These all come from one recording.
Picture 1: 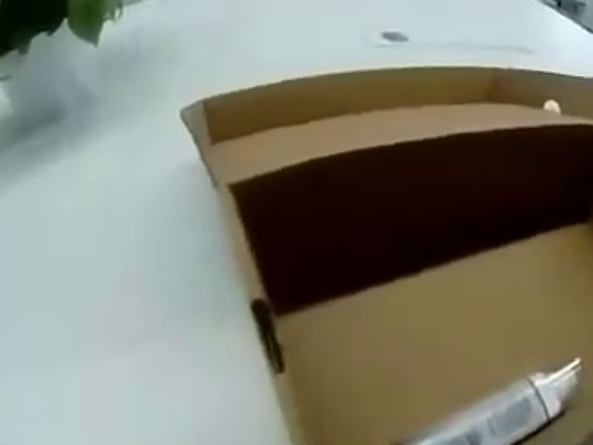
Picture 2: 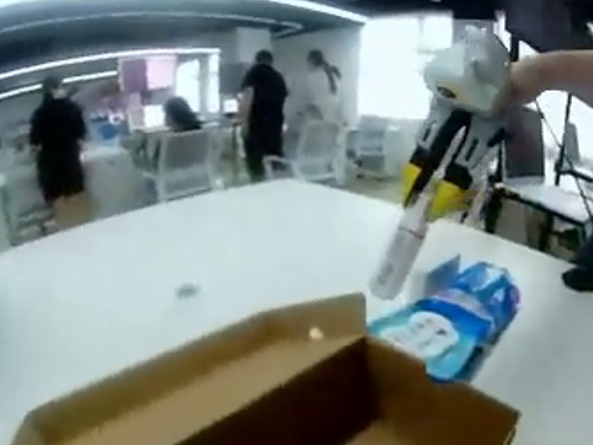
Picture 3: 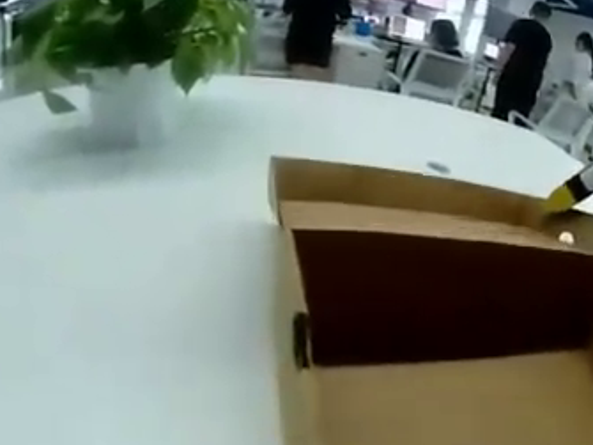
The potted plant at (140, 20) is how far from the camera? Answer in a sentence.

Along the camera's viewing axis, the potted plant at (140, 20) is 387 mm out.

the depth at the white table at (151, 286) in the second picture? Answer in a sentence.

The scene depth at the white table at (151, 286) in the second picture is 594 mm.

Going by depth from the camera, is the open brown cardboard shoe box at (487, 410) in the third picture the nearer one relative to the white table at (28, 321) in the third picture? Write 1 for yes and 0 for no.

1

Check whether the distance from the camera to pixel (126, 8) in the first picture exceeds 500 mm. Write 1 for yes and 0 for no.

1

